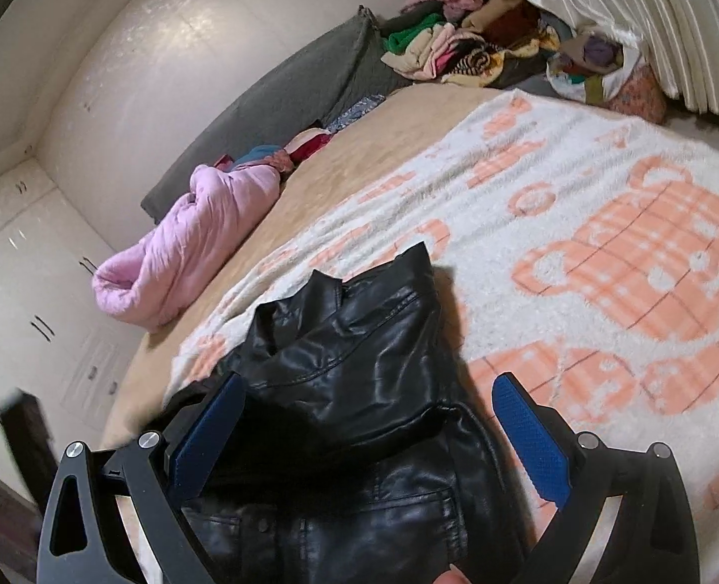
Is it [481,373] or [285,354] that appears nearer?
[481,373]

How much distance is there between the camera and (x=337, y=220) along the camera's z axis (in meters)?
0.602

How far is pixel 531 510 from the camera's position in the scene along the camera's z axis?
0.427 feet

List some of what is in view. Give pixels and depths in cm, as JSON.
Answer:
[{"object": "jacket", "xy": [361, 372], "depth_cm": 25.6}, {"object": "grey headboard", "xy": [281, 107], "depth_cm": 169.1}]

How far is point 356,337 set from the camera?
0.978ft

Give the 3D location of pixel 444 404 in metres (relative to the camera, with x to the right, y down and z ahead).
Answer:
(0.061, 0.081, 0.204)

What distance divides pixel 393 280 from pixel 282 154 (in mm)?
1383

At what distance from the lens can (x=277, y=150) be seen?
1419 mm

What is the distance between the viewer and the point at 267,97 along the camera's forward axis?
166.7 cm

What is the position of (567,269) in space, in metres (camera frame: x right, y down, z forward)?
(0.183, -0.019, 0.225)

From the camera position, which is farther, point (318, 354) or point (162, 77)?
point (162, 77)

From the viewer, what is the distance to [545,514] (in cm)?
12.3

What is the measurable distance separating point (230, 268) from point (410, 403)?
2.979ft

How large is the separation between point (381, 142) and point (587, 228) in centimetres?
79.0

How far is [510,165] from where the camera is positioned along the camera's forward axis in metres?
0.377

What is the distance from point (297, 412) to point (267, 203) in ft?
3.527

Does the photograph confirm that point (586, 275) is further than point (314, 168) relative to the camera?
No

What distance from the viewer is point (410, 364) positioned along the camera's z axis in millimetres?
239
